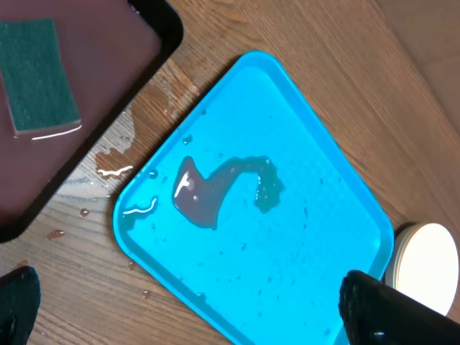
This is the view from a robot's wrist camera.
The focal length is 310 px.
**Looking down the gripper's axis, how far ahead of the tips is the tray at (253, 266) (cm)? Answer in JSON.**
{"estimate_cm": 23.2}

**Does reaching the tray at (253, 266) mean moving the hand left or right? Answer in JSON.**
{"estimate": "right"}

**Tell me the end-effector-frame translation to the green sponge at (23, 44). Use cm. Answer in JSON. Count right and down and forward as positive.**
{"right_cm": -13.6, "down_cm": -5.6, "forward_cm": 20.3}

